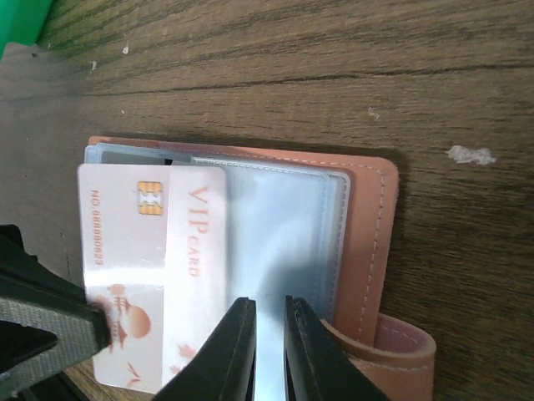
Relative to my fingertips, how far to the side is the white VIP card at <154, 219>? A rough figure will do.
That's 4 centimeters left.
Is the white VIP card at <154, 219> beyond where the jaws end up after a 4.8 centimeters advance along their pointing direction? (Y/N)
N
